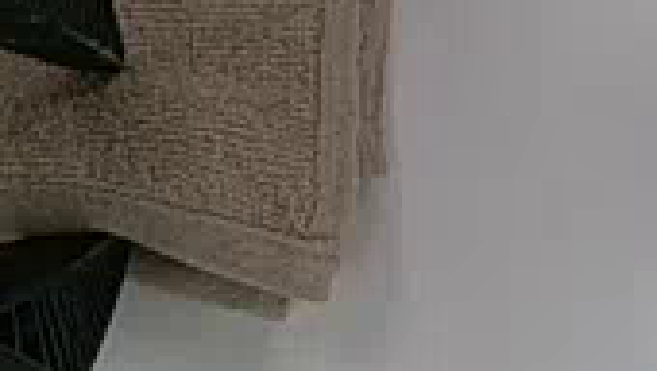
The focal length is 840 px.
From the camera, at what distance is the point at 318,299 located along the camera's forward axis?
20.4cm

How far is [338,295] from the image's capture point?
0.704 ft

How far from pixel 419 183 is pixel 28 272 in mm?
101

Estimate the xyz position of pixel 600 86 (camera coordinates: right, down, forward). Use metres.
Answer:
(0.079, -0.028, 0.234)

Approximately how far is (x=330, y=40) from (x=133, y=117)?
0.052 meters

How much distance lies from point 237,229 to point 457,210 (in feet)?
0.196

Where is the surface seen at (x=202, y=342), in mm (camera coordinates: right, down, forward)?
(-30, 37, 208)

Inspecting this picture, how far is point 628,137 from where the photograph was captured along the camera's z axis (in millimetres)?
232

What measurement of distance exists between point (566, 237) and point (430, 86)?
0.182 ft

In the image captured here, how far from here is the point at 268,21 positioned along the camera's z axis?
0.712 feet

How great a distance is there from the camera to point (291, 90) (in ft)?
0.692

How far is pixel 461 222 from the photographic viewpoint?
0.222m

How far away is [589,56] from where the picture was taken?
23.6cm

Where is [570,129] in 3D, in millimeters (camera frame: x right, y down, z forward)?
(68, -16, 231)

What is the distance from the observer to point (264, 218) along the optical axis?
0.663 ft

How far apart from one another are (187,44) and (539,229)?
0.105m

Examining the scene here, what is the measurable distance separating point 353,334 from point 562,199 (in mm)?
68

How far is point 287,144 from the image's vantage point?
0.679 ft
